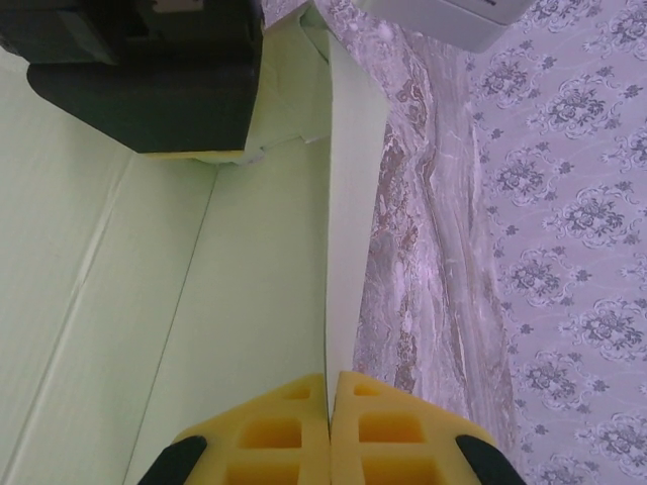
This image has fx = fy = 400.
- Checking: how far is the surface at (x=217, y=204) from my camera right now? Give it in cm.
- around 17.1 centimetres
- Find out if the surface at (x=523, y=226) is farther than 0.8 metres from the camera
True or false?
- false
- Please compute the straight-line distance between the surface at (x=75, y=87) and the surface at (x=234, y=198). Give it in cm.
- around 8.1 centimetres
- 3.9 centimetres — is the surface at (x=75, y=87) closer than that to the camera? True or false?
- false
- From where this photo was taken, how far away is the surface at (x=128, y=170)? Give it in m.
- around 0.155 metres
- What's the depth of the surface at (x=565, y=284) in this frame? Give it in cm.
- around 42.5 centimetres
